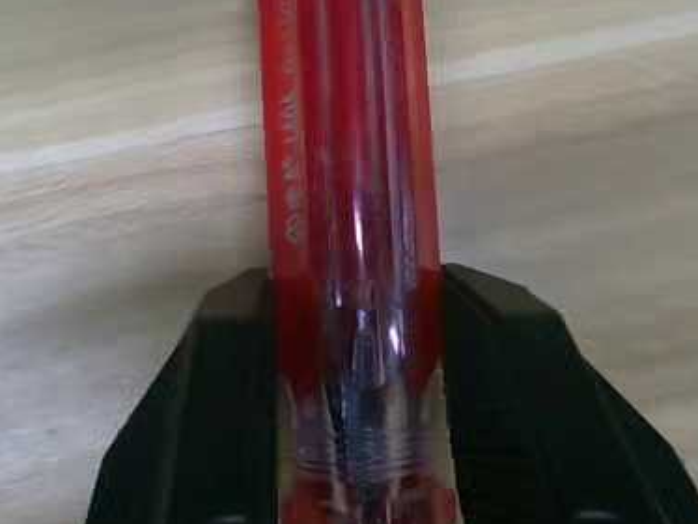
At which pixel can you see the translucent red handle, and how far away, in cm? (349, 220), 9.2 cm
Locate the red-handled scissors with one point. The camera can't see the red-handled scissors from here.
